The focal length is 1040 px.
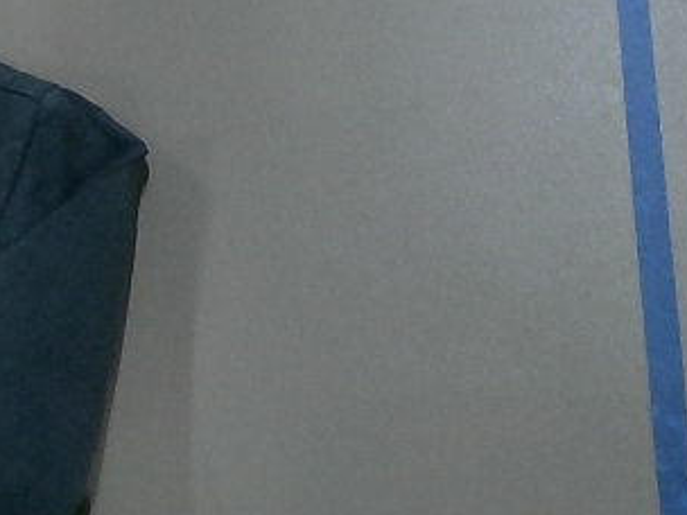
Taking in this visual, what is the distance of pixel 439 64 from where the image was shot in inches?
13.03

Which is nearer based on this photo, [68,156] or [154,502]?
[154,502]

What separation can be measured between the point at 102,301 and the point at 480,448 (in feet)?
0.397

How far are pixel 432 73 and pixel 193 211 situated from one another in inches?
3.45

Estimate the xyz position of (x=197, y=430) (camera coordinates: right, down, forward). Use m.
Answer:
(-0.043, 0.051, 0.311)

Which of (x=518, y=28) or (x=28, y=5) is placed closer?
(x=518, y=28)

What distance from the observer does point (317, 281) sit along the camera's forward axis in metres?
0.318

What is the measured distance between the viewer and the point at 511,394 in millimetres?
300

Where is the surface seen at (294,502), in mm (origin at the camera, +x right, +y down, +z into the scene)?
(-14, 69, 301)

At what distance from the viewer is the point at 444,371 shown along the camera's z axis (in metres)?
0.305

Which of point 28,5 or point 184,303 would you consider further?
point 28,5

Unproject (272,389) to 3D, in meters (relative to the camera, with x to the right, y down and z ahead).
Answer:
(-0.021, 0.039, 0.311)

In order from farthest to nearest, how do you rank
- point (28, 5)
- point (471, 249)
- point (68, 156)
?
point (28, 5)
point (68, 156)
point (471, 249)

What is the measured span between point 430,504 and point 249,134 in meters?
0.127

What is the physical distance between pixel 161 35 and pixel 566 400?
0.177 m

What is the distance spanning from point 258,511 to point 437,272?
86 millimetres

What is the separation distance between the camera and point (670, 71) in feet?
1.048

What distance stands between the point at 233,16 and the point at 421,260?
10.6 centimetres

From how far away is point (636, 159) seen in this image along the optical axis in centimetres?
31.4

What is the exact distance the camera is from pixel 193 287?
323 mm

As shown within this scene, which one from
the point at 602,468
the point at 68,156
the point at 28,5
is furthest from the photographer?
the point at 28,5

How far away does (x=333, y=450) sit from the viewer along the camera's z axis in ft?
0.994

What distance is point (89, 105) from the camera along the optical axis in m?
0.339
